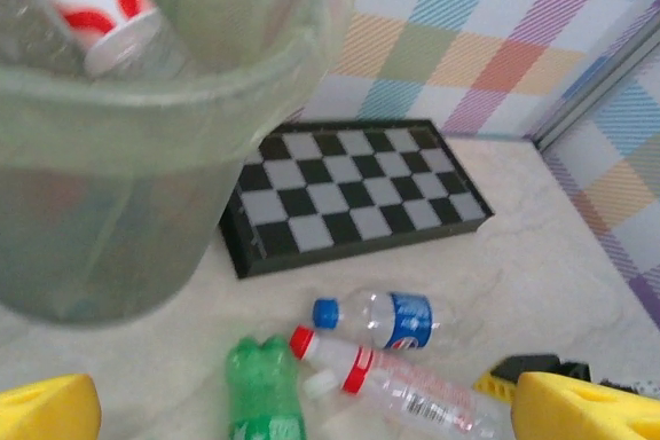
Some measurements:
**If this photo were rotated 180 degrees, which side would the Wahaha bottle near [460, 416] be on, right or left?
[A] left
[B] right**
[A]

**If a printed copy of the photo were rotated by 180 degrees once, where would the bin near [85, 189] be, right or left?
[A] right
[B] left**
[A]

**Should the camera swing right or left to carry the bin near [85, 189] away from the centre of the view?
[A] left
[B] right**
[B]

